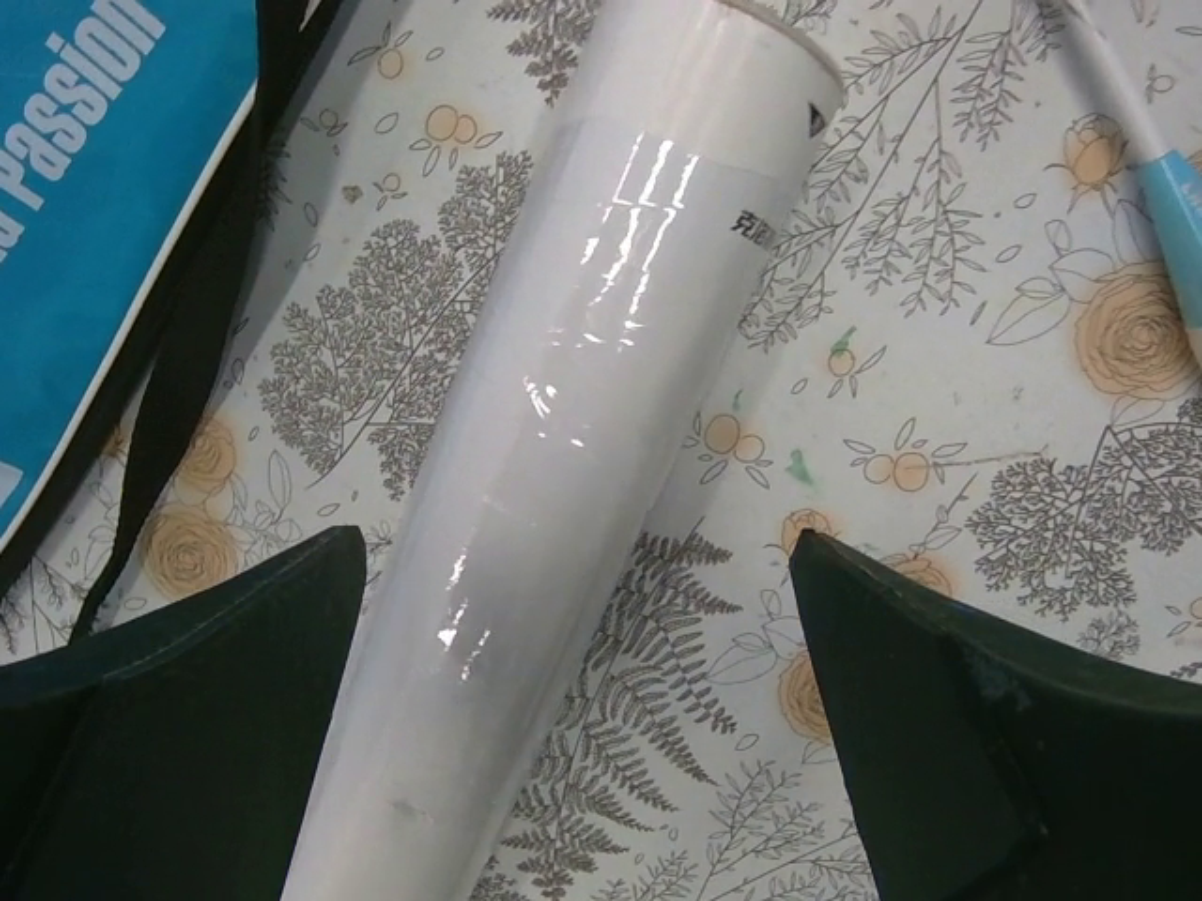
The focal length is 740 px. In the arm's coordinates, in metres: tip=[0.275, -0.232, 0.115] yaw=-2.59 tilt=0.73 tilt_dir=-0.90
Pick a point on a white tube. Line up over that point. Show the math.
White tube: pixel (682, 149)
Spot straight below the gripper: (597, 504)
Gap right in the picture ≈ 0.019 m
Gap up in the picture ≈ 0.083 m
Picture right, in the arm's axes = (cos(yaw), sin(yaw)) = (cos(-2.59), sin(-2.59)) = (-0.852, -0.524)
Picture up, in the arm's axes = (-sin(yaw), cos(yaw)) = (0.524, -0.852)
Move = gap right · picture right + gap up · picture up = 0.019 · (-0.852, -0.524) + 0.083 · (0.524, -0.852) = (0.027, -0.081) m
Goal = tip + move = (0.275, -0.232) + (0.027, -0.081) = (0.302, -0.313) m
Length of the move = √(0.027² + (-0.081)²) = 0.085 m
Lined up to begin with (within 0.02 m)? 0.085 ≥ 0.02, so no
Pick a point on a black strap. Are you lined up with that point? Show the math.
Black strap: pixel (207, 290)
Spot straight below the gripper: (597, 504)
Gap right in the picture ≈ -0.127 m
Gap up in the picture ≈ 0.056 m
Picture right, in the arm's axes = (cos(yaw), sin(yaw)) = (cos(-2.59), sin(-2.59)) = (-0.852, -0.524)
Picture up, in the arm's axes = (-sin(yaw), cos(yaw)) = (0.524, -0.852)
Move = gap right · picture right + gap up · picture up = -0.127 · (-0.852, -0.524) + 0.056 · (0.524, -0.852) = (0.138, 0.019) m
Goal = tip + move = (0.275, -0.232) + (0.138, 0.019) = (0.413, -0.213) m
Length of the move = √(0.138² + 0.019²) = 0.139 m
Lined up (within 0.02 m)? 0.139 ≥ 0.02, so no
